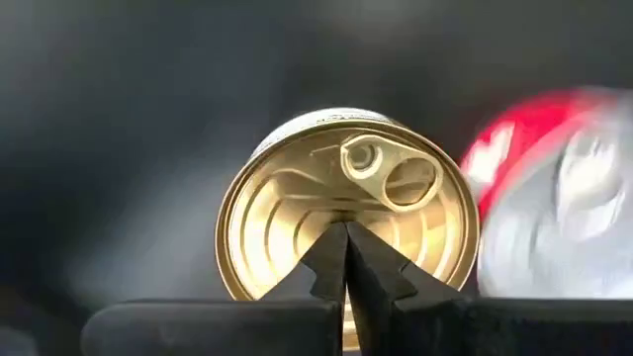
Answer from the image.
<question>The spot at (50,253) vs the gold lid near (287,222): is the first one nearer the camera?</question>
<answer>No</answer>
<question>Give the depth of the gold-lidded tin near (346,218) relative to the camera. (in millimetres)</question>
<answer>105</answer>
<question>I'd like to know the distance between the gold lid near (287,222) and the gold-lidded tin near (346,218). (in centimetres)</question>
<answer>1.9</answer>
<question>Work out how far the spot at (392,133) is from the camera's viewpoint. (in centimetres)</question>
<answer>9.6</answer>
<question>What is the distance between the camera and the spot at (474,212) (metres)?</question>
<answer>0.105</answer>
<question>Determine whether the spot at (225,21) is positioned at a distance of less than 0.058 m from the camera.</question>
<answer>No</answer>
